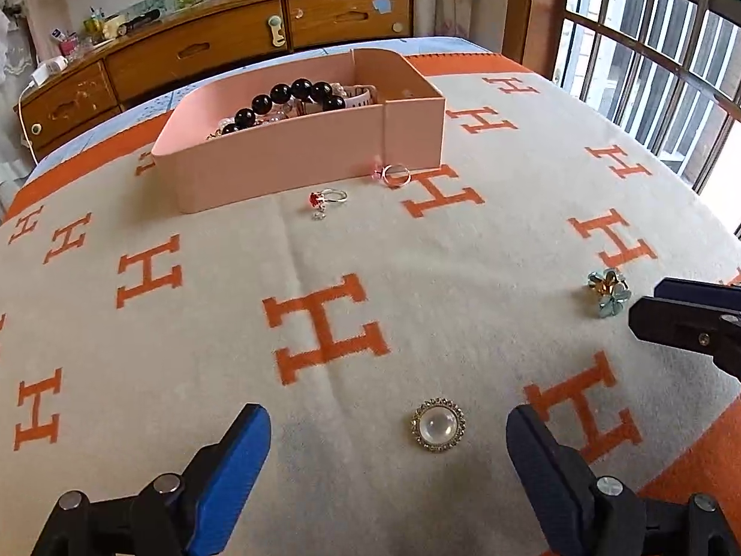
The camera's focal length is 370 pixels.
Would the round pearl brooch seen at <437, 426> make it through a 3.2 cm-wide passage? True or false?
True
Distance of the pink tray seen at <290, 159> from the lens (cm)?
Roughly 19.4 cm
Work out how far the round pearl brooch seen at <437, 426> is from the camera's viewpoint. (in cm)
Roughly 13.0 cm
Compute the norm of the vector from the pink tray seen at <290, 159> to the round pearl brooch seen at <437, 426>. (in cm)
Roughly 16.2 cm
